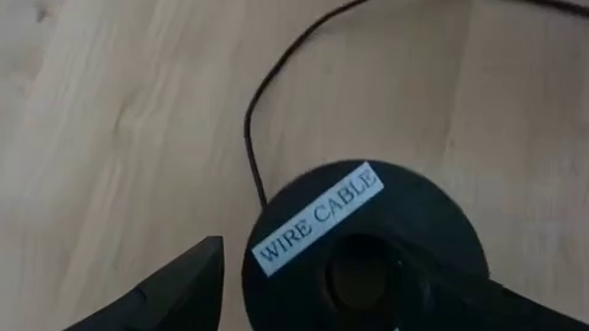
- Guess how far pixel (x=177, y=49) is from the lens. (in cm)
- ~16.5 cm.
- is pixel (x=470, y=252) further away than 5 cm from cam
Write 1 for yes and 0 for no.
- 1
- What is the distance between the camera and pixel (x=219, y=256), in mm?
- ~93 mm.
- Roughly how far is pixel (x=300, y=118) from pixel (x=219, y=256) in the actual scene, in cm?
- ~7.7 cm.
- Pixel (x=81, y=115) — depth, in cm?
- ~16.0 cm.
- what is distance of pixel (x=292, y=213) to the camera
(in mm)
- ~108 mm.
